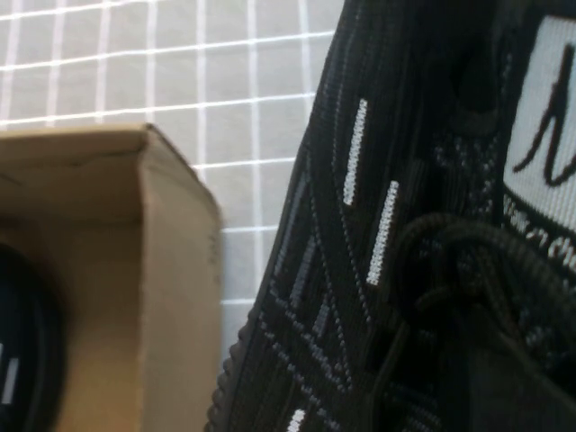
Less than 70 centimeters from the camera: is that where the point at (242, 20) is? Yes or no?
yes
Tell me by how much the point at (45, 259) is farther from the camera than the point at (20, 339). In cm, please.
From the viewpoint, the point at (45, 259) is farther than the point at (20, 339) by approximately 5.4 centimeters.
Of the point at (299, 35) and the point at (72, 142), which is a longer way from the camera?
Ranking the point at (299, 35) and the point at (72, 142) by depth, the farther comes out as the point at (299, 35).
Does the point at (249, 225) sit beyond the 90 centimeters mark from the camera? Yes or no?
no
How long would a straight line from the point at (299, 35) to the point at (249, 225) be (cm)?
The point at (299, 35) and the point at (249, 225) are 14.8 centimeters apart.
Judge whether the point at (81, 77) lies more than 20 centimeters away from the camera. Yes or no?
yes
